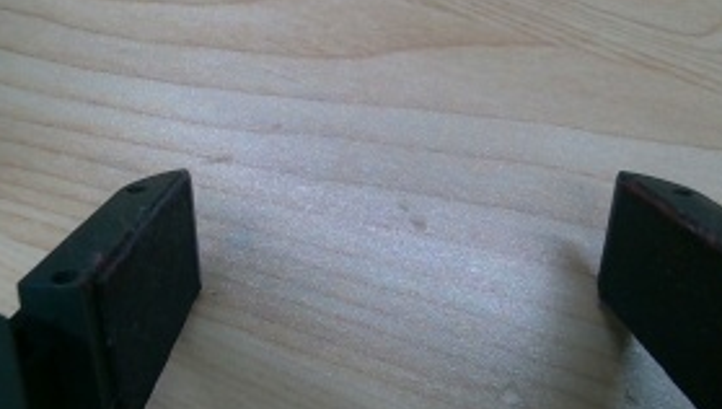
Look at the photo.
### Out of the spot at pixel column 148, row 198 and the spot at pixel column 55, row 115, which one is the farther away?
spot at pixel column 55, row 115

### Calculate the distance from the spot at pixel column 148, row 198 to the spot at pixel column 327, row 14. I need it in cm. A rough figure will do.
7

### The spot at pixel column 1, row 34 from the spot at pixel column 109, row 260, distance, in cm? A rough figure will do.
10

